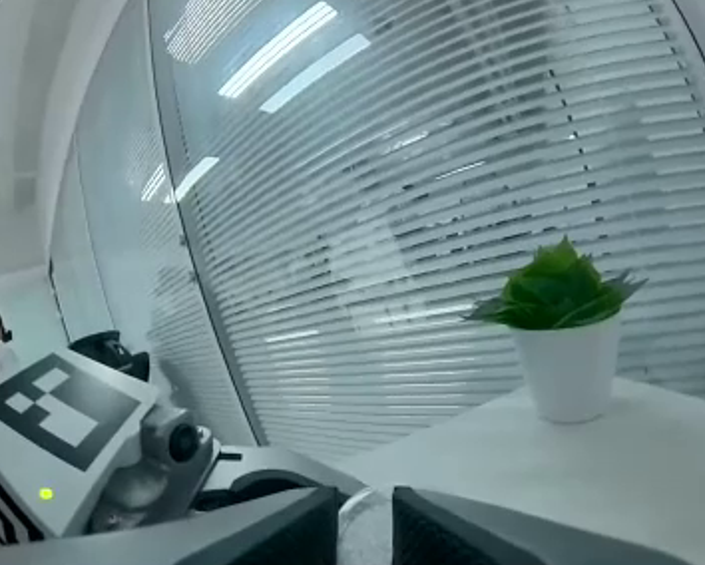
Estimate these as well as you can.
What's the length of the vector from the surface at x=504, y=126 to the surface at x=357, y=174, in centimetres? 25.2
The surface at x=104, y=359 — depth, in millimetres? 875
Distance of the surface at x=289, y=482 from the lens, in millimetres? 144
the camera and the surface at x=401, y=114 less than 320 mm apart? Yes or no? no
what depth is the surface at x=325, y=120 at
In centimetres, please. 55.3
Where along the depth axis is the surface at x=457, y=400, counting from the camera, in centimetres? 47.4
